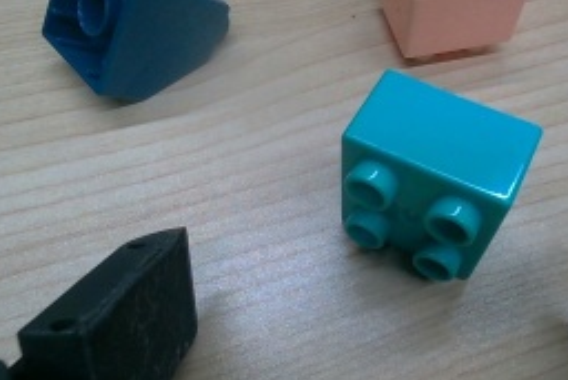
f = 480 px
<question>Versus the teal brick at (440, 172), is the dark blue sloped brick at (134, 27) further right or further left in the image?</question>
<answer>left</answer>
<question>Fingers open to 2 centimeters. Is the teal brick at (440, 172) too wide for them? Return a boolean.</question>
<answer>true</answer>
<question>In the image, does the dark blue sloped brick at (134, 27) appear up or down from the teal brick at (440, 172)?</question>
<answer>up</answer>
